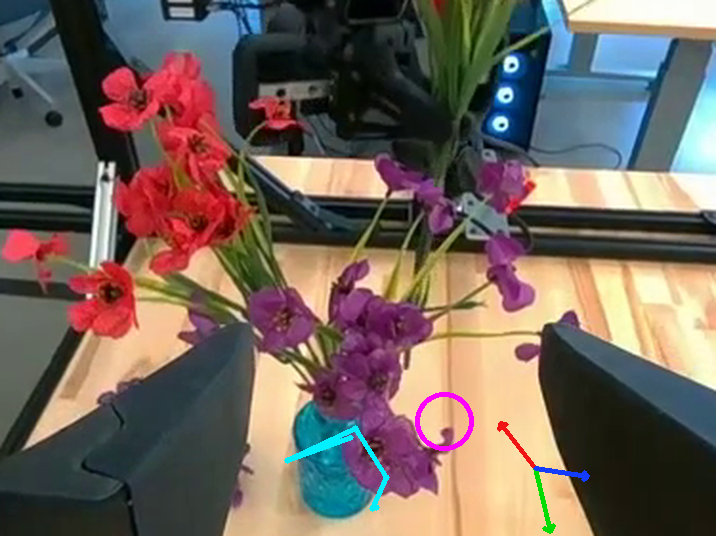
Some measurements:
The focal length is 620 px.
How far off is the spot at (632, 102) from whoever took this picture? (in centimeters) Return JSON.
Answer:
{"result_cm": 264.1}
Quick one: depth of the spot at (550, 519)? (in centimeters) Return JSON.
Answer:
{"result_cm": 49.3}
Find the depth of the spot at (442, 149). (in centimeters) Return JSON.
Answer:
{"result_cm": 33.2}
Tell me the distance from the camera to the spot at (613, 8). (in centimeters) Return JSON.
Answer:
{"result_cm": 129.8}
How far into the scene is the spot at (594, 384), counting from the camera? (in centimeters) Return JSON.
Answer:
{"result_cm": 8.7}
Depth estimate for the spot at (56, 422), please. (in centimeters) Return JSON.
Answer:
{"result_cm": 56.2}
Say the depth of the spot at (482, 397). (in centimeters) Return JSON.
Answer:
{"result_cm": 58.0}
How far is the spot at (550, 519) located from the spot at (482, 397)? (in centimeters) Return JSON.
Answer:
{"result_cm": 12.2}
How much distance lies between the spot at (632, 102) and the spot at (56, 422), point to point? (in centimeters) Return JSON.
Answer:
{"result_cm": 268.2}
